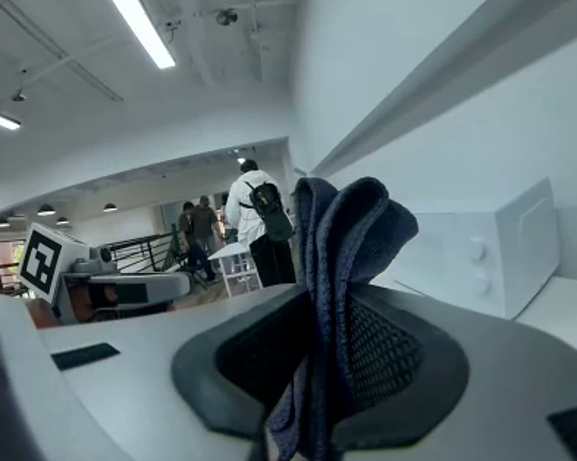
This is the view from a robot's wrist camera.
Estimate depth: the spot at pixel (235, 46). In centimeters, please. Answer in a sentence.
Along the camera's viewing axis, the spot at pixel (235, 46) is 228.3cm out.

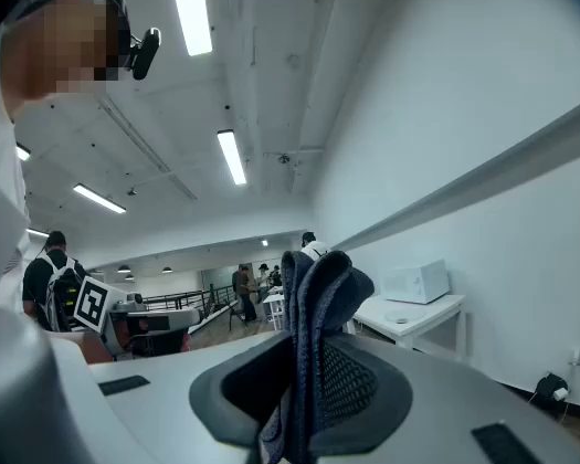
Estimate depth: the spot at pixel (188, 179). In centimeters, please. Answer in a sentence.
Along the camera's viewing axis, the spot at pixel (188, 179) is 333.9cm out.

